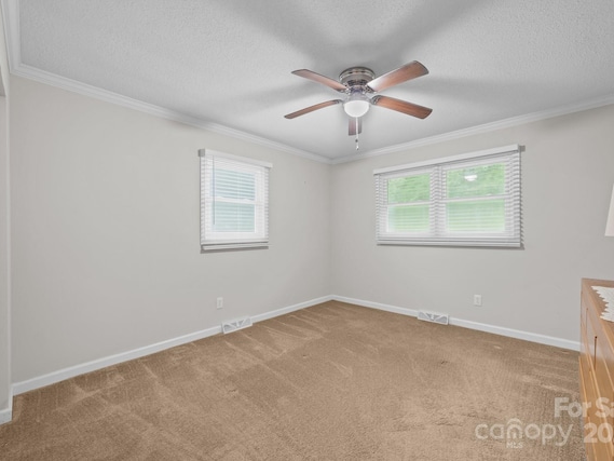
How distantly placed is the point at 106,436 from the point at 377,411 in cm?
167

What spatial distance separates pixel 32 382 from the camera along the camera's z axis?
231 cm

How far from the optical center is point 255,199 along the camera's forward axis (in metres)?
3.93

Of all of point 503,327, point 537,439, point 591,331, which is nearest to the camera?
point 591,331

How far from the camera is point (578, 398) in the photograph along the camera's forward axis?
1963 mm

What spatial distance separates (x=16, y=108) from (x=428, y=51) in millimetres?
3052

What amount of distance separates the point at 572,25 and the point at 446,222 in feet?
7.74

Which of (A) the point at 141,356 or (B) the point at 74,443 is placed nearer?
(B) the point at 74,443

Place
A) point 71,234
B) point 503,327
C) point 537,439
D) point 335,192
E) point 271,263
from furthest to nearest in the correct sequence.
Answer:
point 335,192, point 271,263, point 503,327, point 71,234, point 537,439

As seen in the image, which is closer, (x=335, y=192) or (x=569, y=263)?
(x=569, y=263)

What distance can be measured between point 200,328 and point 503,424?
290 centimetres

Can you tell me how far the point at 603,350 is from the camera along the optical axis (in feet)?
3.34

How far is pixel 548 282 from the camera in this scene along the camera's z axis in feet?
9.62

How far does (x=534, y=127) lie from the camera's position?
3.01 m

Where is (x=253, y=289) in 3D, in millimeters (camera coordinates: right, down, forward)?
(-700, 782, 3850)

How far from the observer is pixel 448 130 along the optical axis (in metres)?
3.51

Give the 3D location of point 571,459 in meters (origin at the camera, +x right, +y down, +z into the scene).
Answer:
(1.41, 1.22, 1.47)

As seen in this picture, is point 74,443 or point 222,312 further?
point 222,312

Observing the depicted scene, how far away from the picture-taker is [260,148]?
13.1 ft

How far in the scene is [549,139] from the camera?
2.92m

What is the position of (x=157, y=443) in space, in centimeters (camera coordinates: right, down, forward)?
(-86, 123, 171)

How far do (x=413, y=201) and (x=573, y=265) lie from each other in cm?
187

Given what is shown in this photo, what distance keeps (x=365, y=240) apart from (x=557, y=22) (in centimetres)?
327
